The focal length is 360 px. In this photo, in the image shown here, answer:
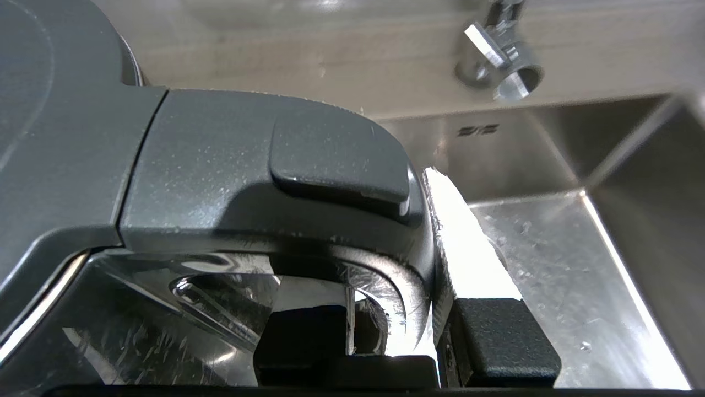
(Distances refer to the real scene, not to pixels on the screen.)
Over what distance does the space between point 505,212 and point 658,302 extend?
0.226m

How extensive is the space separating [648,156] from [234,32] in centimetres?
52.1

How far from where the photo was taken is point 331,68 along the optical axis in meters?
0.393

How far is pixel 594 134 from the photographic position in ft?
1.455

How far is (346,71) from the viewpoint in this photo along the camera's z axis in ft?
1.285

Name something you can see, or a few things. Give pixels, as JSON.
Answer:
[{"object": "matte lid", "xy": [55, 138]}, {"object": "handle", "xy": [275, 166]}]

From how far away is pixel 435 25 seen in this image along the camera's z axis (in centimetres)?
38.1

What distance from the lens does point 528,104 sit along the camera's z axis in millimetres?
389

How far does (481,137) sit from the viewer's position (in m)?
0.424

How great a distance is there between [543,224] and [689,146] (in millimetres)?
195

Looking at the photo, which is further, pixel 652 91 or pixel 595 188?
pixel 595 188

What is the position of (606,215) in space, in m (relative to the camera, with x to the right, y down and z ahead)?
(0.377, 0.019, 0.530)

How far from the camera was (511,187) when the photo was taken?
546 millimetres

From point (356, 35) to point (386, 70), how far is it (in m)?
0.052

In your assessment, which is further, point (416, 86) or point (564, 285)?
point (564, 285)

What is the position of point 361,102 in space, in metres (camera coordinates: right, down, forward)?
(0.007, -0.108, 0.387)

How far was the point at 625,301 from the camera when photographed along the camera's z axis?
0.501 meters

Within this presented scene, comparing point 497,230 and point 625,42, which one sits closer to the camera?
point 625,42
